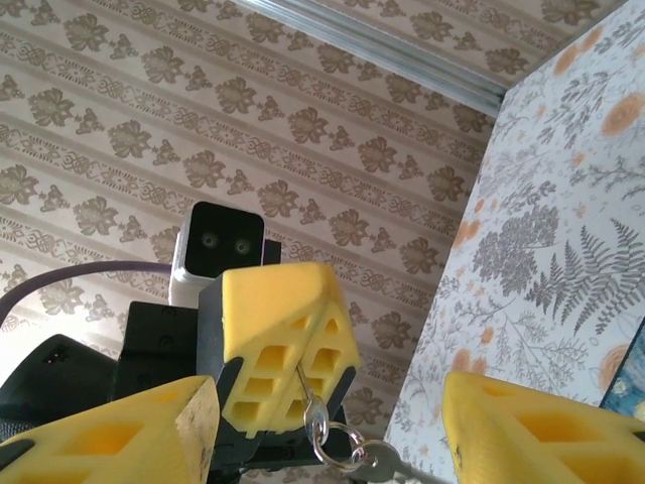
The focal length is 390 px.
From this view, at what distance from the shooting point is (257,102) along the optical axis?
69.4 centimetres

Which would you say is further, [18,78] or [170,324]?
[18,78]

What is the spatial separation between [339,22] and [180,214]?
0.43 m

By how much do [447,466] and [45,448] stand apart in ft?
1.45

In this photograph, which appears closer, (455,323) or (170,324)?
(170,324)

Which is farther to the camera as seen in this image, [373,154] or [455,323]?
[373,154]

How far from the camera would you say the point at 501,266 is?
46.1 cm

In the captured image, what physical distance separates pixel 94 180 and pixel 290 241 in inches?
13.59

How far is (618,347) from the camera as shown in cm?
27.4

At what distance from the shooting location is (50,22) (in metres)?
0.66

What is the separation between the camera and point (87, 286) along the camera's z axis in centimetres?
64.5

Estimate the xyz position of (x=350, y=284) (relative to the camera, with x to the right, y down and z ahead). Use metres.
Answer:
(0.044, 0.076, 0.695)

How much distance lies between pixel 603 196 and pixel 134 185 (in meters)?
0.66

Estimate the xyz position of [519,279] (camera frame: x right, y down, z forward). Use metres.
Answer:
(0.206, 0.040, 0.416)

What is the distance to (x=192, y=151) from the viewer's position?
2.223ft

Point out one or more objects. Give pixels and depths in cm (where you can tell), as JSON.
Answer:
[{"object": "ring", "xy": [338, 444]}, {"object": "key", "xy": [302, 389], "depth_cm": 13.5}]

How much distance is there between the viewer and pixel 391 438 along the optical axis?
22.36 inches

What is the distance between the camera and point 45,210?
64.4cm
